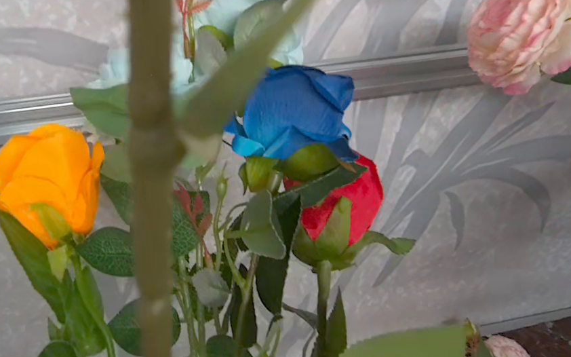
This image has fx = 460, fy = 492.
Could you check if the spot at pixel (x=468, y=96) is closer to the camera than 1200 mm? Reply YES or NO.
YES.
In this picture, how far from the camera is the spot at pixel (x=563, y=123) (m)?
0.647 m from the camera.
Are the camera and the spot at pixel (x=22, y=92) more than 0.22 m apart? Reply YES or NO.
YES.
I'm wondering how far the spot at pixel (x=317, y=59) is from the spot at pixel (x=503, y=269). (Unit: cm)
roughly 43.9 cm
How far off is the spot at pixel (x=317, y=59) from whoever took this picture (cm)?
47.2 cm.
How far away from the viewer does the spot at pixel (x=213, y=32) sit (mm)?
It's 237 mm away.
